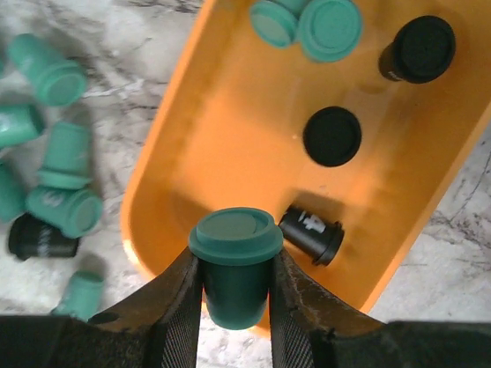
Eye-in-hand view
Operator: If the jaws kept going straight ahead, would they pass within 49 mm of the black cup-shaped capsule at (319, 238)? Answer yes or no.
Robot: no
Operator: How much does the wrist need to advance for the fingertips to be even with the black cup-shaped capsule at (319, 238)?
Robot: 58 mm
